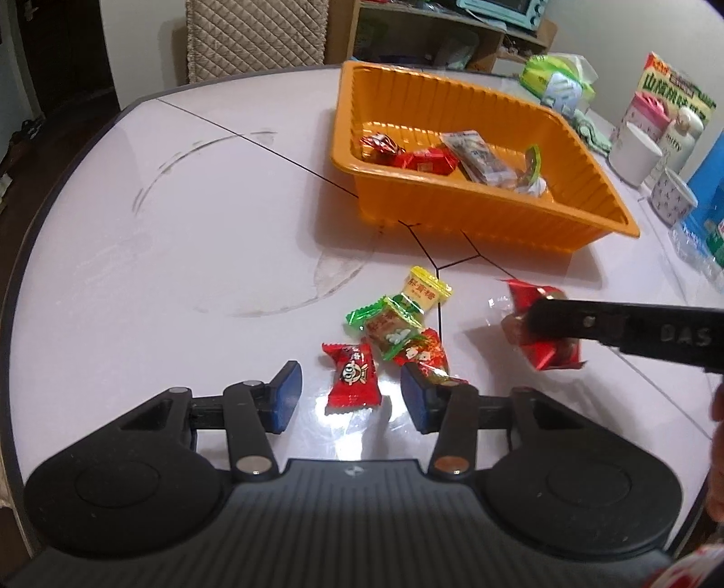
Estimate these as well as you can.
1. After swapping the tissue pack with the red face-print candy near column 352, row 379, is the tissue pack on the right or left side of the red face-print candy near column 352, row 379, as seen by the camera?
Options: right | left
left
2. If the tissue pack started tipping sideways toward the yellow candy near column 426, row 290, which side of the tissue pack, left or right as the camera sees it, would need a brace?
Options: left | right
left
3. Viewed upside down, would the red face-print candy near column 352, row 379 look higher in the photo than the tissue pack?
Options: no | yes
yes
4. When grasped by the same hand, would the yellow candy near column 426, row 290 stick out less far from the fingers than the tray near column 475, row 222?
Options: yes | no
yes
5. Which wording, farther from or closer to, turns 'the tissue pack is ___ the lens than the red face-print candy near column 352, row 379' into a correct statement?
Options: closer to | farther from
farther from
